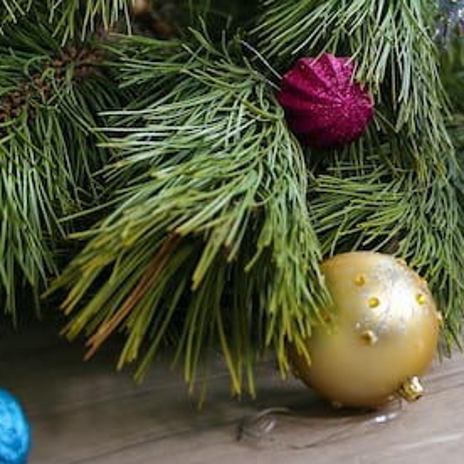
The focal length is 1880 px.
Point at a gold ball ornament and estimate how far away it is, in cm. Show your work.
Pixel: (370, 333)
Edge pixels: (348, 406), (394, 258)
Apparent span = √((394 − 348)² + (406 − 258)²) = 155 px
True span ≈ 7.2 cm
Depth = focal length × true span ÷ apparent span = 1880 × 7.2 ÷ 155 = 87.3 cm
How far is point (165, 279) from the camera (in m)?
0.860
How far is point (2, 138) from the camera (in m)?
0.895
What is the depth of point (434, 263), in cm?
95.9
